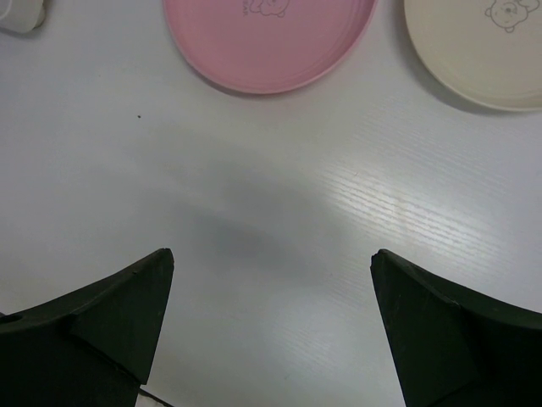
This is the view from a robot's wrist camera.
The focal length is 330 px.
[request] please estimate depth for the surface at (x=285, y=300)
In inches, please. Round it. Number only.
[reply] 13
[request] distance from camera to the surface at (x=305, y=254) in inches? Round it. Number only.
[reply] 13
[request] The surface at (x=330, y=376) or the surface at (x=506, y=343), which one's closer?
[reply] surface at (x=506, y=343)
